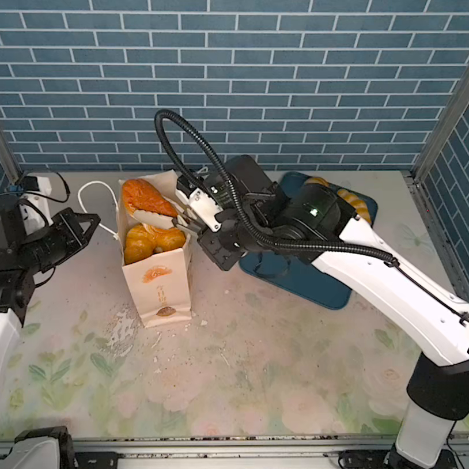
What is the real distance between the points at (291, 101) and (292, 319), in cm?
54.7
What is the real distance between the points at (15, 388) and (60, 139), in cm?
66.0
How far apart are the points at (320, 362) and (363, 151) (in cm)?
64.2
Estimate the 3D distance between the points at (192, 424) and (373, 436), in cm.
34.9
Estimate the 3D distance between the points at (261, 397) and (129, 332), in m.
0.309
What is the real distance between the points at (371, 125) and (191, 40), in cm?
55.0
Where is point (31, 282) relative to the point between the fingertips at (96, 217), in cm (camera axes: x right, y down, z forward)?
-4.4, 8.6, -17.7
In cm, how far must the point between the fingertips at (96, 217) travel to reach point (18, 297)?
24.6
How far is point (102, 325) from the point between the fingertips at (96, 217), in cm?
30.6
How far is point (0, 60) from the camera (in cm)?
101.3
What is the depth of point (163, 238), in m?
0.896
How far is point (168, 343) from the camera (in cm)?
91.7
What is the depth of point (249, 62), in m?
1.014
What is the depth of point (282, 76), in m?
1.048
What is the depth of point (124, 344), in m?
0.913
